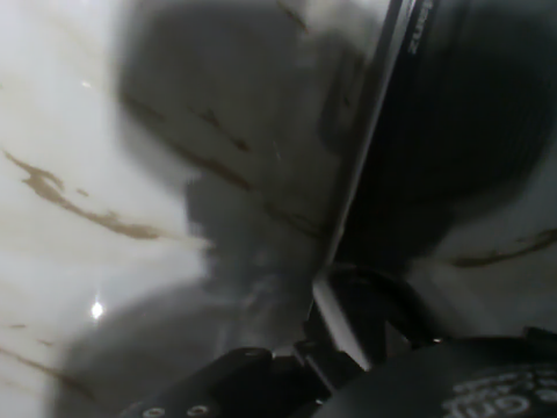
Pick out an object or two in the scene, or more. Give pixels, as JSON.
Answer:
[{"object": "dark glass", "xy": [467, 128]}]

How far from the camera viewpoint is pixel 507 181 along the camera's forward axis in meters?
0.37

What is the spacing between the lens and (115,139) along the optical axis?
0.33m

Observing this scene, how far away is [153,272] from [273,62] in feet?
0.57

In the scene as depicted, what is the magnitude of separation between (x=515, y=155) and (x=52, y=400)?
394 mm

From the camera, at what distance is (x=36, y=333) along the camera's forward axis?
1.265ft

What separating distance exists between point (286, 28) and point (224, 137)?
0.08 m

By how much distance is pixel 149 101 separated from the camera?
0.33m

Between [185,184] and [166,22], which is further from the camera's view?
[185,184]

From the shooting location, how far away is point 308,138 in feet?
1.18

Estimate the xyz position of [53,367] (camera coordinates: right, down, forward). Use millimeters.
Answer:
(-174, 123, 403)

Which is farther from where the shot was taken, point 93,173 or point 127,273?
point 127,273

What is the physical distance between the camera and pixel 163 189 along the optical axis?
35.4cm

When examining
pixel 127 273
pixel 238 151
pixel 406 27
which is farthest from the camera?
pixel 127 273

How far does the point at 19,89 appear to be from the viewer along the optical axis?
30.7 centimetres

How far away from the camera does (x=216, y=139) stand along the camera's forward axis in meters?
0.35

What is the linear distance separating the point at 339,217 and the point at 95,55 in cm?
20.1

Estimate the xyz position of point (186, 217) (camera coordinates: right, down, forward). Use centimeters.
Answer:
(-6.5, 0.6, 36.7)
